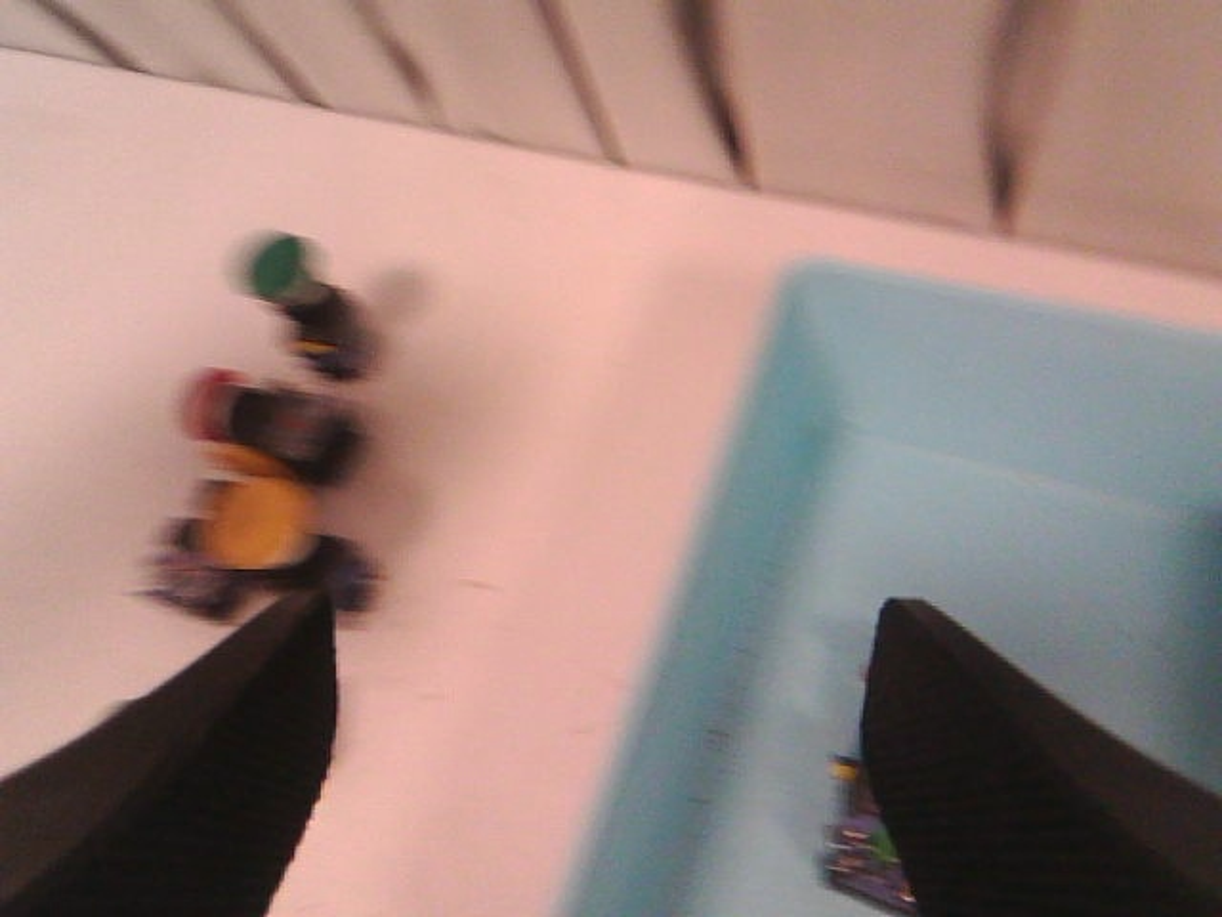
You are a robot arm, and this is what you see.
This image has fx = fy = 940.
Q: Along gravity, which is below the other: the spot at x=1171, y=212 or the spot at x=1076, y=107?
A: The spot at x=1171, y=212
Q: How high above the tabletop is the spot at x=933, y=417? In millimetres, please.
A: 35 mm
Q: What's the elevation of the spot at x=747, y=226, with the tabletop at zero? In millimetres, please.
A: 0 mm
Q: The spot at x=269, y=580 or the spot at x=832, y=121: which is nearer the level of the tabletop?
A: The spot at x=269, y=580
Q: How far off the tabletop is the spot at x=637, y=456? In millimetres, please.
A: 0 mm
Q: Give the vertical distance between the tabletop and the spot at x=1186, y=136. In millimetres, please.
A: 84 mm
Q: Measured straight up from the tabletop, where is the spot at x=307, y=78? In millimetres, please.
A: 25 mm
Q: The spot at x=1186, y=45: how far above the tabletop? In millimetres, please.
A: 127 mm
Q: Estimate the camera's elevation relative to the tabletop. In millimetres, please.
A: 378 mm
